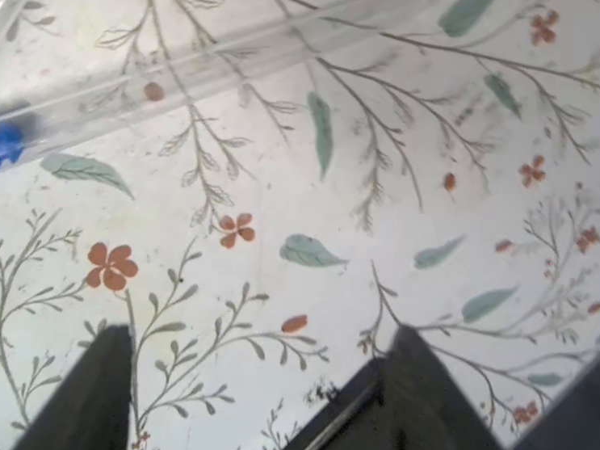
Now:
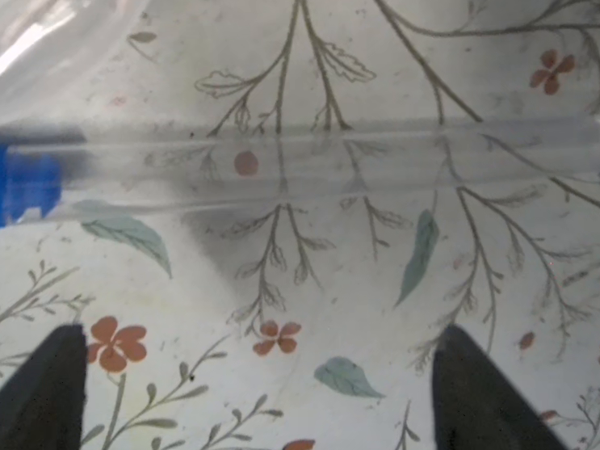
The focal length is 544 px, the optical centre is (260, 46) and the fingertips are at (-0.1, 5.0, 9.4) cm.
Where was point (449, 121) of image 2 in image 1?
[293, 15]
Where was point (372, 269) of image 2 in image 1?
[289, 152]
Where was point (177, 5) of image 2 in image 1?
out of view
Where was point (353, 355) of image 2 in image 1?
[305, 229]
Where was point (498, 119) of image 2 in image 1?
[331, 3]
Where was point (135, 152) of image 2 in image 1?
[69, 104]
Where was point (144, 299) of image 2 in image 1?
[120, 221]
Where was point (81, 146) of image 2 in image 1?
[28, 109]
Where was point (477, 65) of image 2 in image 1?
out of view
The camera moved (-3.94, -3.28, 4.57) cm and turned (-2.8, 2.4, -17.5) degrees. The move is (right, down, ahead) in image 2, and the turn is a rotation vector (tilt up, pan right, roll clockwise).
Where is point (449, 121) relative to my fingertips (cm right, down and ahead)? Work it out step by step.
In image 1: (293, 15)
Lens distortion: small
Without the rotation = (293, 15) rotated by (2.8, -2.4, 17.5) degrees = (282, -3)
Disparity in x = 282 - 449 = -167 px
Pixels from centre = 282 - 260 = 22 px
Depth = (focal length * move right - pixels from centre * move ahead) / disparity = (544 * (-3.94) - 22 * 4.57) / (-167) = (-2143.36 - 100.54) / (-167) = -2243.9 / (-167) = 13.4 cm
Right of the camera: about 4.7 cm
Down from the camera: about 1.7 cm
Offset = (right, down, depth) - fingertips = (4.7, 1.7, 13.4) - (-0.1, 5.0, 9.4) = (4.8, -3.3, 4.0) cm
Between the fingers? no
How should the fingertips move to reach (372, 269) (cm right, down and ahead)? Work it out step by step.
In image 1: (289, 152)
Lens distortion: small
Without the rotation = (289, 152) rotated by (2.8, -2.4, 17.5) degrees = (237, 125)
Disparity in y = 125 - 269 = -144 px
Pixels from centre = 125 - 46 = 79 px
Depth = (focal length * move down - pixels from centre * move ahead) / disparity = (544 * (-3.28) - 79 * 4.57) / (-144) = (-1784.32 - 361.03) / (-144) = -2145.35 / (-144) = 14.9 cm
Right of the camera: about 3.1 cm
Down from the camera: about 5.7 cm
Offset = (right, down, depth) - fingertips = (3.1, 5.7, 14.9) - (-0.1, 5.0, 9.4) = (3.2, 0.7, 5.5) cm
Between the fingers? no
